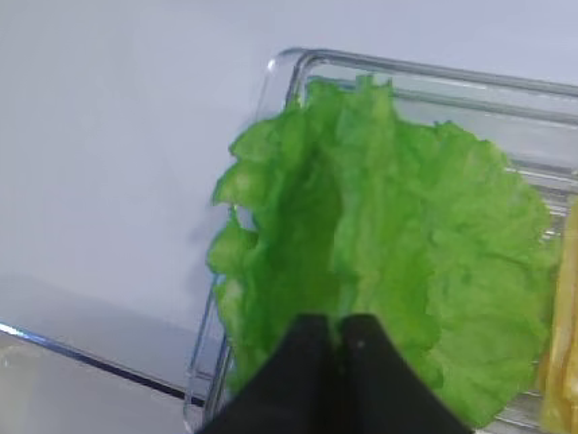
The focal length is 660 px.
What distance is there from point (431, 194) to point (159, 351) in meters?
0.147

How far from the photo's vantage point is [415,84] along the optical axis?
0.929ft

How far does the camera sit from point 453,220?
0.743 feet

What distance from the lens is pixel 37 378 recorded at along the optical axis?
31.4cm

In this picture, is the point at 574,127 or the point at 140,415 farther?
the point at 140,415

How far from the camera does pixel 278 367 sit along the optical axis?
0.313ft

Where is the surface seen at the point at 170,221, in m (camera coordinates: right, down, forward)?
(-0.055, 0.002, 0.311)

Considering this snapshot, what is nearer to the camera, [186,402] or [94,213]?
[186,402]

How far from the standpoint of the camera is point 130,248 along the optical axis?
31.4cm

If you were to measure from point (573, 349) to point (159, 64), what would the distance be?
228 mm

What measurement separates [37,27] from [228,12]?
0.340ft

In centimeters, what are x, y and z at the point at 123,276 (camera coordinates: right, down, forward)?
(-7.7, 2.8, 31.2)

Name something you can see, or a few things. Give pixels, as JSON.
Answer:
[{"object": "lettuce", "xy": [388, 236]}]

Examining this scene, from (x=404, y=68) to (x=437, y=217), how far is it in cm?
8.6

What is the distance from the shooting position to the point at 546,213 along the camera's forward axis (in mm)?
228

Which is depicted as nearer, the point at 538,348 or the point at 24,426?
the point at 538,348

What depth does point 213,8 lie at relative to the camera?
325 millimetres

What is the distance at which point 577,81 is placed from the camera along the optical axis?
26.9cm
